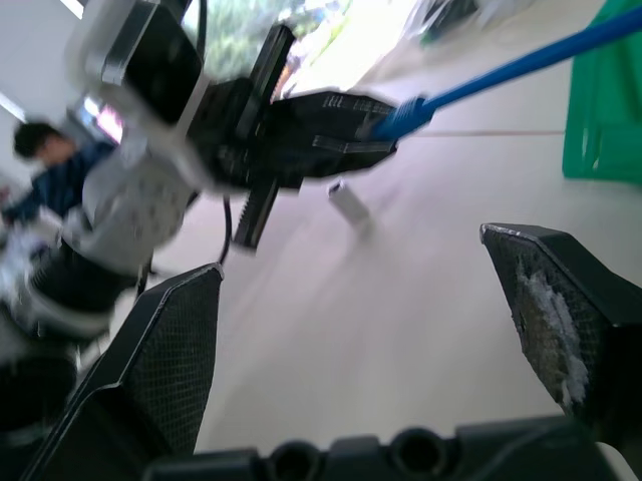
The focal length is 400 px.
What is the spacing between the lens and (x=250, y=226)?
190 mm

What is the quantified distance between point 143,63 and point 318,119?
0.073 m

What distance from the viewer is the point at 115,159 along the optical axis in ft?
0.726

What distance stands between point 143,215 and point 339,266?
0.471 feet

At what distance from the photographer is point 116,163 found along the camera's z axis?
22.0 cm

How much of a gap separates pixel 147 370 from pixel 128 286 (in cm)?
22.5

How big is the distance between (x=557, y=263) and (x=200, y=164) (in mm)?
152

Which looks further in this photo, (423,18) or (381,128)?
(423,18)

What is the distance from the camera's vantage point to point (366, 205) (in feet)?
1.092

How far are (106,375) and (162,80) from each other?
0.417ft

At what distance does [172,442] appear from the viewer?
0.217 feet

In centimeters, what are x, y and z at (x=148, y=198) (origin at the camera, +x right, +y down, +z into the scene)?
(-9.6, -2.4, 22.8)

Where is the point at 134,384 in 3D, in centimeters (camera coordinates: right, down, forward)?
(-2.8, 2.2, 6.1)

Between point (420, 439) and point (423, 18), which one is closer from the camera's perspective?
point (420, 439)

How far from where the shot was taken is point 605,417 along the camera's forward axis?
0.200ft

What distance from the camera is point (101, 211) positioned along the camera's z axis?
0.219 meters

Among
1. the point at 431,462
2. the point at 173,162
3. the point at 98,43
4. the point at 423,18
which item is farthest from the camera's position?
the point at 423,18

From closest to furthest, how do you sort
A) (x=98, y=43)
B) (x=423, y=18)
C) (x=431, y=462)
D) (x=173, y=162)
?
(x=431, y=462) → (x=98, y=43) → (x=173, y=162) → (x=423, y=18)

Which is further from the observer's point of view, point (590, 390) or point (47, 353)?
point (47, 353)

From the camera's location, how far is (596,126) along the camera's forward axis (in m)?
0.212

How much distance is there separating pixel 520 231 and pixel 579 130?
0.586 ft

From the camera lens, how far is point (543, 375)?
2.96 inches

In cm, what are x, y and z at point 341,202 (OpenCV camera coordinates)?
(2.1, -3.0, 32.6)
